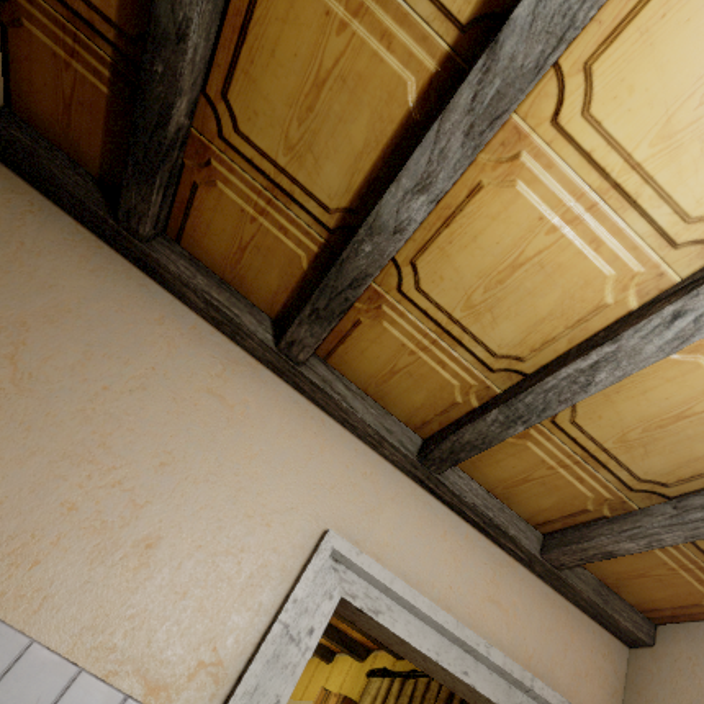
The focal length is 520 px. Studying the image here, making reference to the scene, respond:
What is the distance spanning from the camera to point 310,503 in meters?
2.37

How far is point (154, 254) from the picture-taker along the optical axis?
8.05 ft

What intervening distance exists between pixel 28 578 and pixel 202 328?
1.18m

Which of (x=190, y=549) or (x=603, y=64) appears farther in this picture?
(x=190, y=549)

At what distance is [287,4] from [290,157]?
455mm

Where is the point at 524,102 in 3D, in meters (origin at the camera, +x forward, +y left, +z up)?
(1.42, -0.48, 0.67)

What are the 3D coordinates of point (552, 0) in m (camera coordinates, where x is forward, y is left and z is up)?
(1.16, -0.45, 0.77)

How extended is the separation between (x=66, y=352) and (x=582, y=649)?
288 cm

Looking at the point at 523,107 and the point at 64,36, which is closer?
the point at 523,107

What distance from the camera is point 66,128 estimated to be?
238 cm

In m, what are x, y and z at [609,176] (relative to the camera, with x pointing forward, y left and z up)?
(1.41, -0.73, 0.49)

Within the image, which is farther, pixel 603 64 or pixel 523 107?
pixel 523 107

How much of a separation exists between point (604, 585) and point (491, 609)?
712mm

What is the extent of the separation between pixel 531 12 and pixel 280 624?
2123 millimetres

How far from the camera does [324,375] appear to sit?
2.53m

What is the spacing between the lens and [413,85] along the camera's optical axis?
5.06ft

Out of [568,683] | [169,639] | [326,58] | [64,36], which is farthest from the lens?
[568,683]

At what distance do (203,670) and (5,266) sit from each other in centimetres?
176

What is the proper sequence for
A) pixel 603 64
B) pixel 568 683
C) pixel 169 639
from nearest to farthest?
pixel 603 64
pixel 169 639
pixel 568 683

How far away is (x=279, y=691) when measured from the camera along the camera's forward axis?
1958mm

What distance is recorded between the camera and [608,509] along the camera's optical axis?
2.28 meters

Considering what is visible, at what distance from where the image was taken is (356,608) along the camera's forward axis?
2.25 meters

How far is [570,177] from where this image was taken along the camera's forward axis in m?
1.47
